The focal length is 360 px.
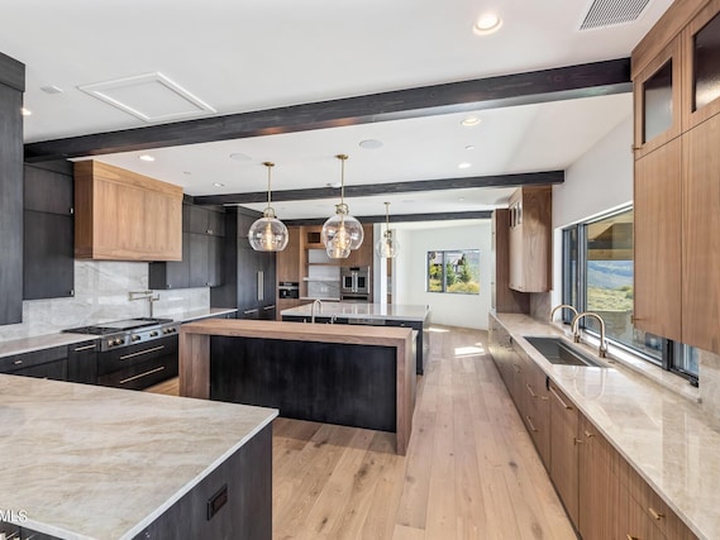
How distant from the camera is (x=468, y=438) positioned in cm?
336

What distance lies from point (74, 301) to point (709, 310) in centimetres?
544

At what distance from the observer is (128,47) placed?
71.1 inches

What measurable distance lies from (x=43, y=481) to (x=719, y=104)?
101 inches

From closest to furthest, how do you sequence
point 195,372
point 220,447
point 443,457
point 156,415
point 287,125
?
point 220,447 → point 156,415 → point 287,125 → point 443,457 → point 195,372

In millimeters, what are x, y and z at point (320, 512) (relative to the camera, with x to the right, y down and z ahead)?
(-253, 1542, 2293)

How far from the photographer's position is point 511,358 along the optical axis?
4.19m

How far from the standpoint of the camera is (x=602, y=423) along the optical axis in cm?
175

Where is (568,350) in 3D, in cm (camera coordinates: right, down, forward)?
(197, 77, 353)

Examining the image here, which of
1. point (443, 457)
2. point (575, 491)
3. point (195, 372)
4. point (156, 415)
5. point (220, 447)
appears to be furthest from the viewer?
point (195, 372)

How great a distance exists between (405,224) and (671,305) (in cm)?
717

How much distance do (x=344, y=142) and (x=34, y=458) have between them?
2924 mm

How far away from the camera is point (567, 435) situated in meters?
2.23

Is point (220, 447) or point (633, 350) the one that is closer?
point (220, 447)

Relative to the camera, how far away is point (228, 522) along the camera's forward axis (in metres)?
1.33

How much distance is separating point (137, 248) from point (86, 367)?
1.48 meters

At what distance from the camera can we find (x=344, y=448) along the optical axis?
312 centimetres

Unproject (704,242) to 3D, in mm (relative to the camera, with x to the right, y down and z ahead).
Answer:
(1295, -105, 1435)

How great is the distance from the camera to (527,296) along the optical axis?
5.80 meters

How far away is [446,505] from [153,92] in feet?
10.7

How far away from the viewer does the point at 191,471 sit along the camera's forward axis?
44.5 inches

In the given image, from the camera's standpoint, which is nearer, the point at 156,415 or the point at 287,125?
the point at 156,415

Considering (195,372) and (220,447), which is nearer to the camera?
(220,447)
